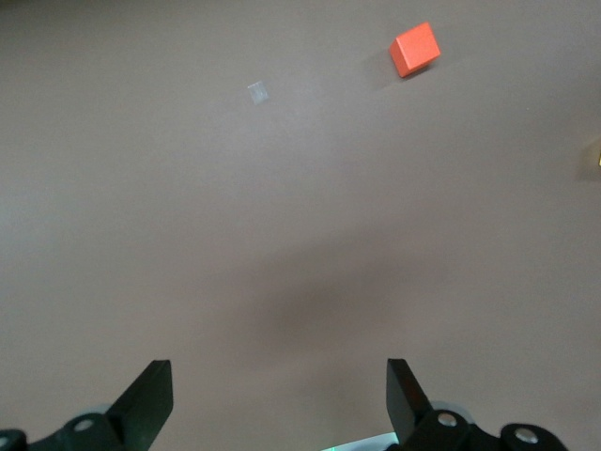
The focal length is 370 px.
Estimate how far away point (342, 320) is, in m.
0.628
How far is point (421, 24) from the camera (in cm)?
50.5
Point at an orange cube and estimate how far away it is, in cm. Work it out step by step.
Location: (414, 49)
Endpoints: (406, 32), (423, 66)
Size in the image = √((423 − 406)² + (66 − 32)²) = 38 px
True size ≈ 5.3 cm
Depth = focal length × true size ÷ size in the image = 370 × 5.3 ÷ 38 = 51.6 cm
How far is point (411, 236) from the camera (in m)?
0.600
